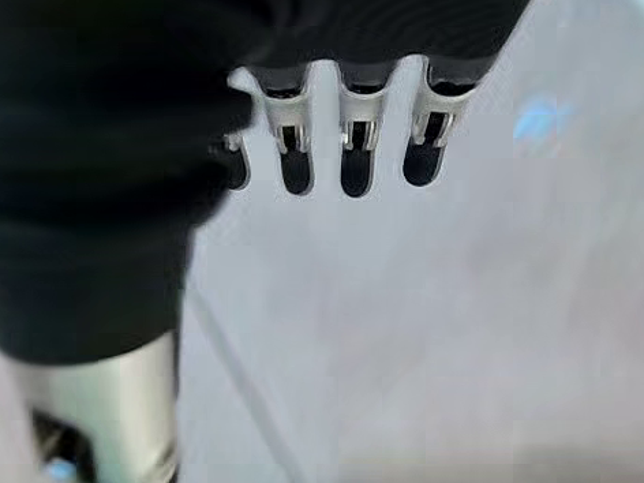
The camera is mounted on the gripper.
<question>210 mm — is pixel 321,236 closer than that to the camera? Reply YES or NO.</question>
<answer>NO.</answer>
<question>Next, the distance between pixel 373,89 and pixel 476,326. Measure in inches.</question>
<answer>About 14.0 in.</answer>
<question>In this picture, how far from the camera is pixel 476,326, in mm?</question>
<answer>About 429 mm.</answer>
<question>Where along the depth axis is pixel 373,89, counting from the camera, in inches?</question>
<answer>About 5.1 in.</answer>
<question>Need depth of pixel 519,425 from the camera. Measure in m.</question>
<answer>About 0.413 m.</answer>
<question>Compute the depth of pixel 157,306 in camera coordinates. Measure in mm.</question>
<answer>About 76 mm.</answer>
